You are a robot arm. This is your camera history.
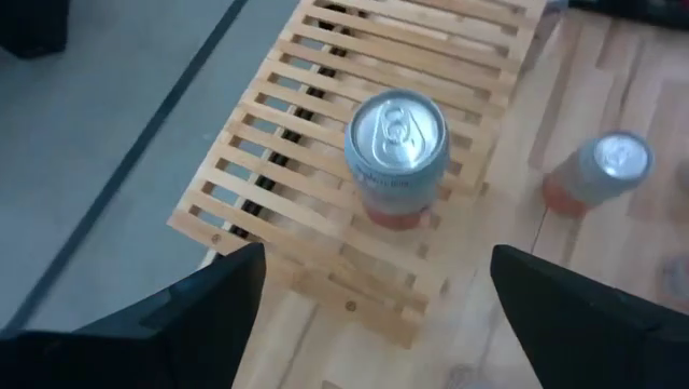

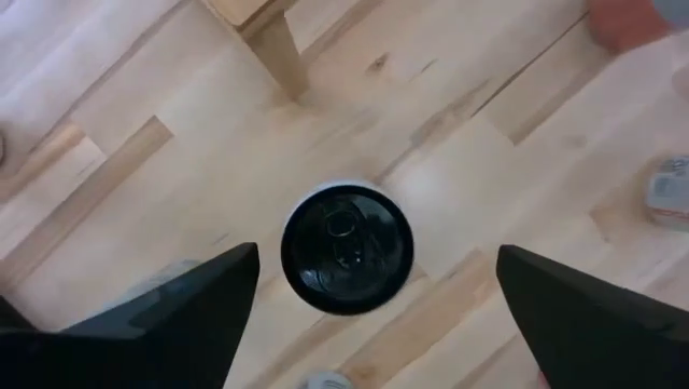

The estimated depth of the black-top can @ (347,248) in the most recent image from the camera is 5.6 in.
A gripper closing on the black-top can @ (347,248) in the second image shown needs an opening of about 2.1 in.
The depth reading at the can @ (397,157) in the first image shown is 7.6 in.
